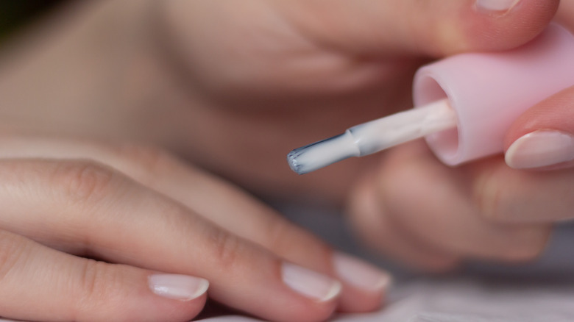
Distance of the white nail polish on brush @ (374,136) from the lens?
13.6 centimetres
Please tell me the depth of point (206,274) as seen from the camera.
15.1 centimetres
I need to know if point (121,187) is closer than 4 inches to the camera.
no
